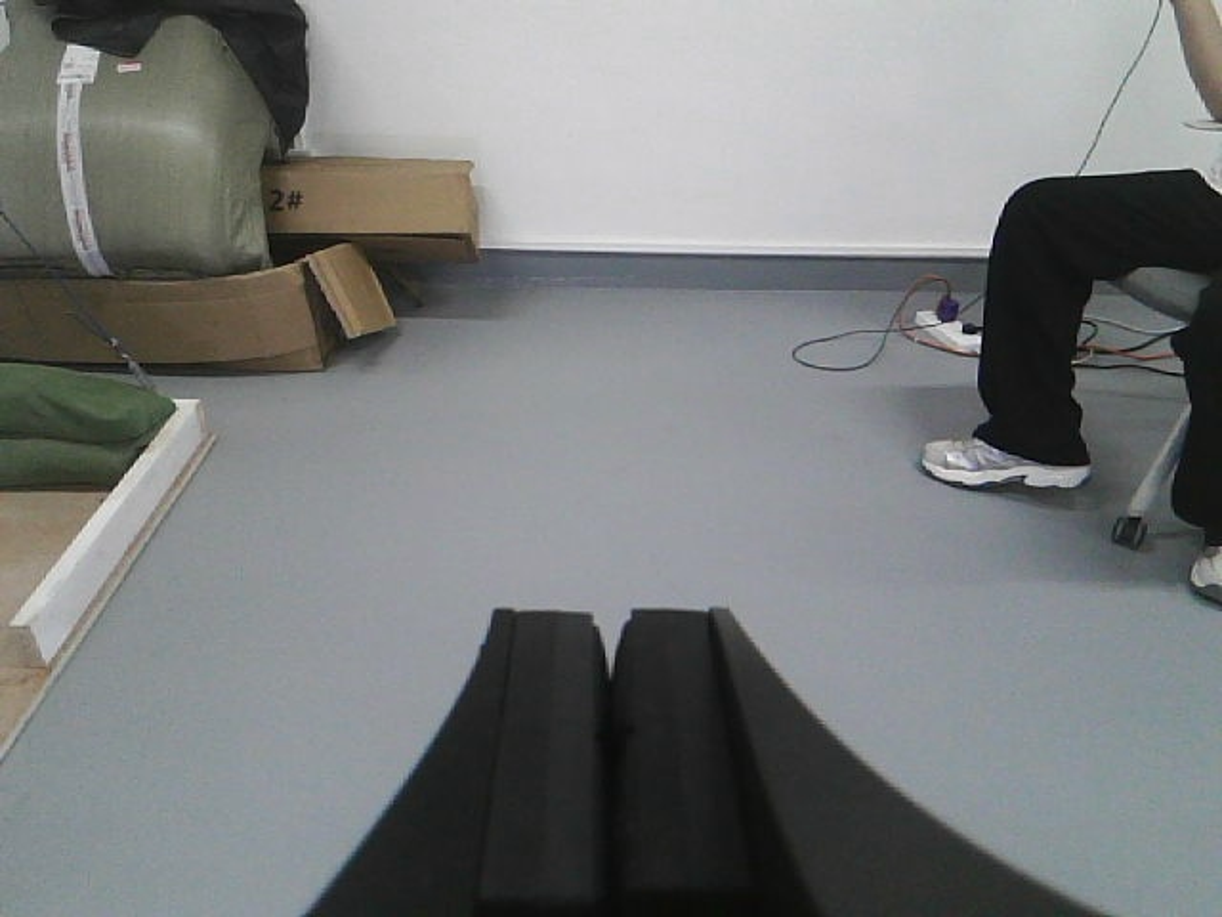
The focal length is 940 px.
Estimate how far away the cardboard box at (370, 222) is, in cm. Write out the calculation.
Actual size ≈ 25.0 cm
Opposite edges: (370, 159), (370, 258)
Apparent size = 258 - 159 = 99 px
Distance = focal length * actual size / apparent size = 940 * 25.0 / 99 = 237.4 cm
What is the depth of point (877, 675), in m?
1.402
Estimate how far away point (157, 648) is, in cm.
141.9
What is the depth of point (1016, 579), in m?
1.612
